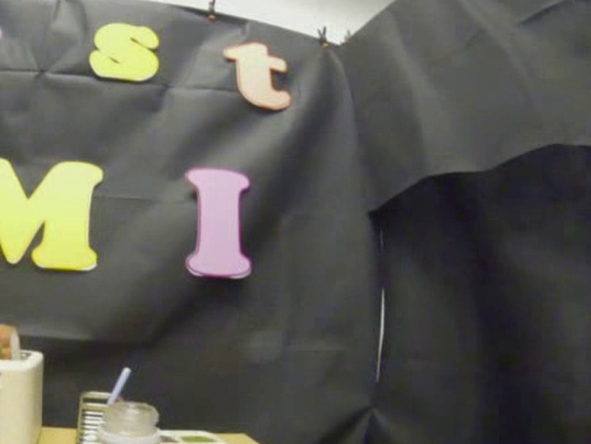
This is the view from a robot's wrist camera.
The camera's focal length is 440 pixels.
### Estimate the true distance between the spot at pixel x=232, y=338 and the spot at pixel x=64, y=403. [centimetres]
Straight line: 41.5 cm.

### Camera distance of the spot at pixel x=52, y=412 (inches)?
28.0 in, roughly.

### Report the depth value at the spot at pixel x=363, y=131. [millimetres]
Close to 1203 mm.

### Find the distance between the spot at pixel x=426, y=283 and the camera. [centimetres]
Somewhere near 94.5 cm.

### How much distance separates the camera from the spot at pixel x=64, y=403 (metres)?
I'd say 0.732 m.

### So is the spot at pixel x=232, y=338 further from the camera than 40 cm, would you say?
Yes.

